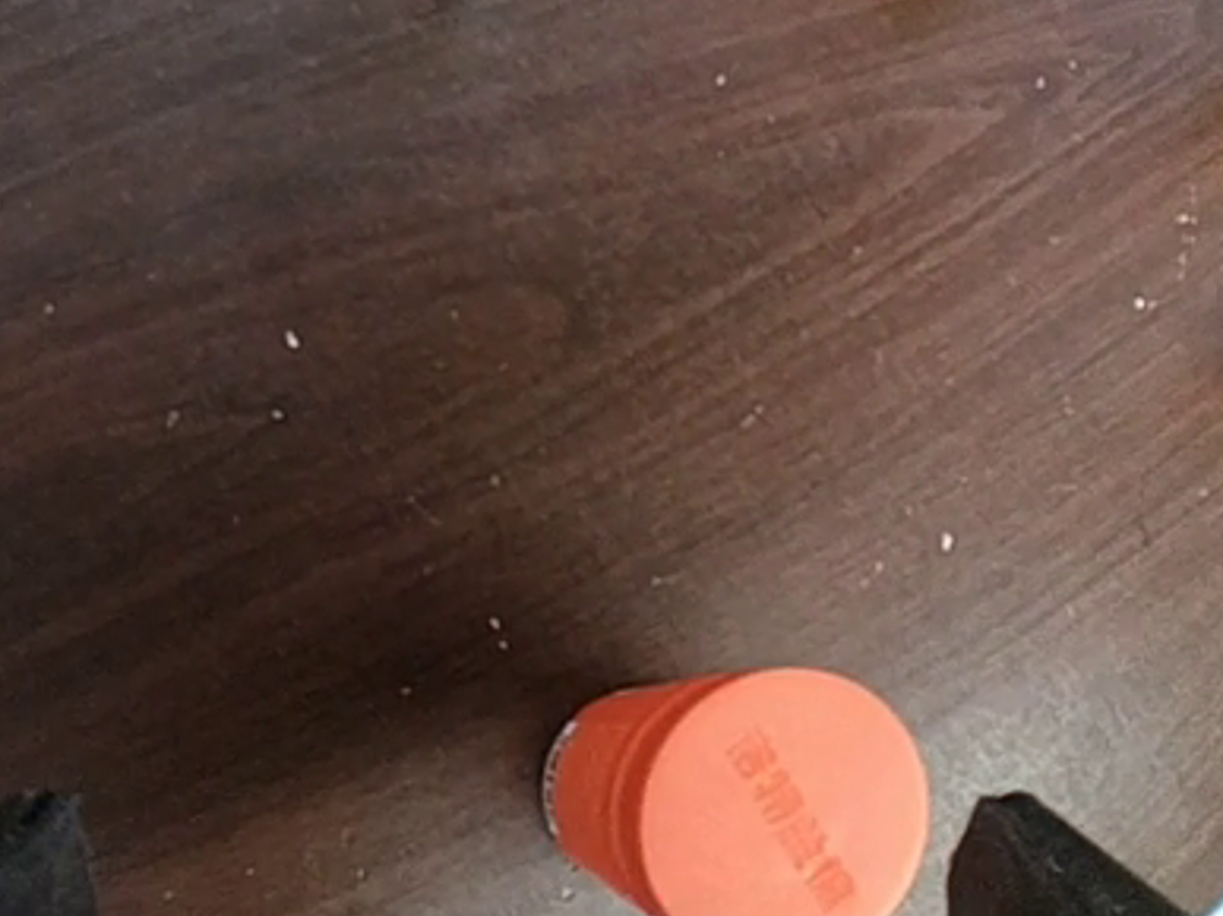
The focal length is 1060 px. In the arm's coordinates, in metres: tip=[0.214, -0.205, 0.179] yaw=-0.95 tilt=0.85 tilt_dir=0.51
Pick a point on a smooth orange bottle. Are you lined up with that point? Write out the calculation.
Smooth orange bottle: at (741, 819)
Spot straight below the gripper: (444, 802)
Error right in the picture ≈ 0.042 m
Error up in the picture ≈ 0.001 m
Picture right, in the arm's axes = (cos(yaw), sin(yaw)) = (cos(-0.95), sin(-0.95)) = (0.582, -0.813)
Picture up, in the arm's axes = (-sin(yaw), cos(yaw)) = (0.813, 0.582)
Move = error right × picture right + error up × picture up = 0.042 × (0.582, -0.813) + 0.001 × (0.813, 0.582) = (0.025, -0.034) m
New position = tip + move = (0.214, -0.205) + (0.025, -0.034) = (0.239, -0.239) m
Distance to move = √(0.025² + (-0.034)²) = 0.042 m
Lined up (within 0.02 m)? 0.042 ≥ 0.02, so no
